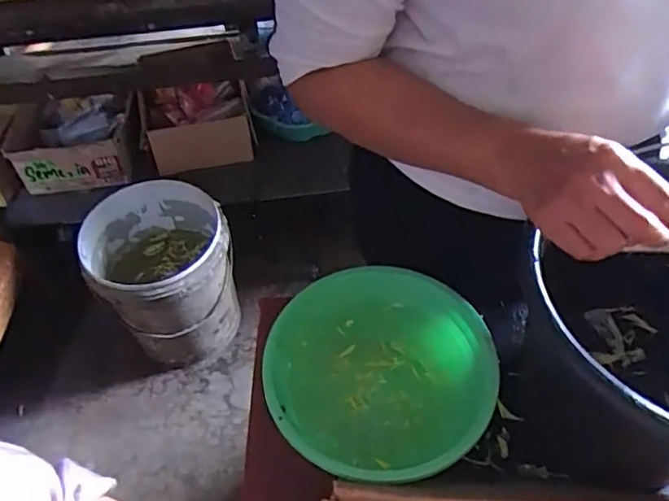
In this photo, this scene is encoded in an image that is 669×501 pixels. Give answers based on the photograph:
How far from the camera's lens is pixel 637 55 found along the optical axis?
46.0 cm

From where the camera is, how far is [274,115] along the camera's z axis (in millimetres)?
1441

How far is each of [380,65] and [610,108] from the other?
0.204 meters

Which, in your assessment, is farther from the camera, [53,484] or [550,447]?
[550,447]

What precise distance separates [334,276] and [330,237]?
0.867 meters

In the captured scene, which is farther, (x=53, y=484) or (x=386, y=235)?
(x=386, y=235)

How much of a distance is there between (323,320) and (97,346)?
1.061m

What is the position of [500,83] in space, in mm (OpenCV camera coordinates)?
(142, -142, 494)

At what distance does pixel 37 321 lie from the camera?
59.17 inches

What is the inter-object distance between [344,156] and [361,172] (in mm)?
58

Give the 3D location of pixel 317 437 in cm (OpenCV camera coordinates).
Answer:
(-1.7, 18.7, 57.8)

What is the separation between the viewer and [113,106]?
1.386m

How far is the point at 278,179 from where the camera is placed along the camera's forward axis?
1448 mm

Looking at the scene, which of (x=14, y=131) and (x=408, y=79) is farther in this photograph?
(x=14, y=131)

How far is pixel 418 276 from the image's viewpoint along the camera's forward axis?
65.5cm

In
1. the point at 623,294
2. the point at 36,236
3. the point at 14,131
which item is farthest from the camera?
the point at 36,236

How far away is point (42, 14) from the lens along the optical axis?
3.436ft

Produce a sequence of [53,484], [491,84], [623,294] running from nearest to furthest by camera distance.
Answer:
1. [53,484]
2. [491,84]
3. [623,294]

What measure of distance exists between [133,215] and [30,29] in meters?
0.444

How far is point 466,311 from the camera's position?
0.634 meters

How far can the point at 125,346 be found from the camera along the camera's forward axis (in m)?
1.513

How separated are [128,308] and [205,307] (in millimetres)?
158

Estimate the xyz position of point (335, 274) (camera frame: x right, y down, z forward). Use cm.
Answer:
(0.1, 2.7, 65.8)
